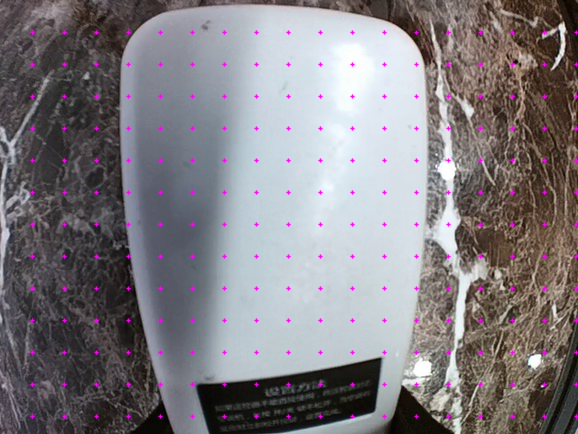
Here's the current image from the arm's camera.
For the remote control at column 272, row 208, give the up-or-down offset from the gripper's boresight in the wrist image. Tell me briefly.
Move 6.9 centimeters up.
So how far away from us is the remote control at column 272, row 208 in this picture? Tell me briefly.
Depth: 4.8 centimeters.
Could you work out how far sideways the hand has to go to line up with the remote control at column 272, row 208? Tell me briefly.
Roughly 0.4 centimeters left.
